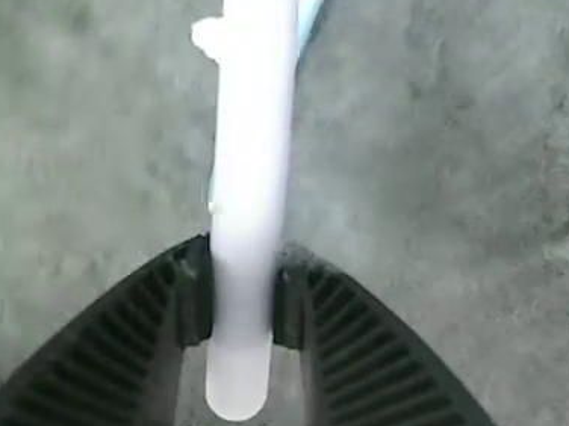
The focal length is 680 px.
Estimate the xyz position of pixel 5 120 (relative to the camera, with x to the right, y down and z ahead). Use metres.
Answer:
(-0.084, -0.028, 0.206)

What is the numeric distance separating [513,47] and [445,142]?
3.7cm

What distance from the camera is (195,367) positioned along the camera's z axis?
0.235 meters

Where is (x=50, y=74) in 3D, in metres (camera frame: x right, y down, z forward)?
(-0.070, -0.042, 0.203)

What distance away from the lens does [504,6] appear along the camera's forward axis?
0.209 meters

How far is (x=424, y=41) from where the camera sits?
21.0cm

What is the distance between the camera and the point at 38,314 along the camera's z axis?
22.6 centimetres

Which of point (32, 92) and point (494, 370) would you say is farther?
point (494, 370)

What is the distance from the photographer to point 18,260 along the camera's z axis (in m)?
0.220

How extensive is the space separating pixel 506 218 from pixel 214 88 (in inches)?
4.19

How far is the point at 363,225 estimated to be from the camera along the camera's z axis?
0.741 ft

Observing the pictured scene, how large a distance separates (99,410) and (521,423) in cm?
20.2

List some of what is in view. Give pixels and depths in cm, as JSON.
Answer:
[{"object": "white pen", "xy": [256, 64], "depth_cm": 11.3}]

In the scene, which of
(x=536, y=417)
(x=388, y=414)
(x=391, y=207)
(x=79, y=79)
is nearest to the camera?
(x=388, y=414)

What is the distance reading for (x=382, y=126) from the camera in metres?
0.217

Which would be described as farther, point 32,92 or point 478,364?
point 478,364

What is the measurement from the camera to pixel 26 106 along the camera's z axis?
0.674 feet

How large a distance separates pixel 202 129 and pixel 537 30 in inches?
4.36
